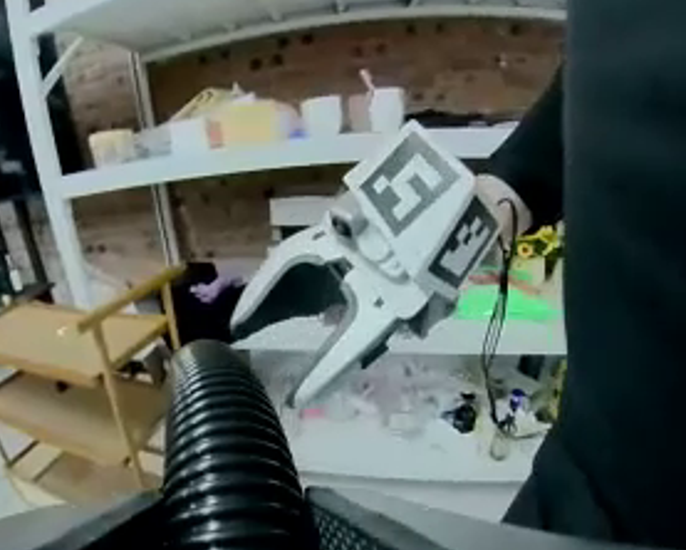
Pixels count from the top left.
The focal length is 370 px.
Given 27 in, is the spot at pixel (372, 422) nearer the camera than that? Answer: nope
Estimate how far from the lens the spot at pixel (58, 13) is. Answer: 61.9 cm
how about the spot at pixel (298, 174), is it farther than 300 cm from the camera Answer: nope
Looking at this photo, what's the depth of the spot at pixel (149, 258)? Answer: 153.8 cm
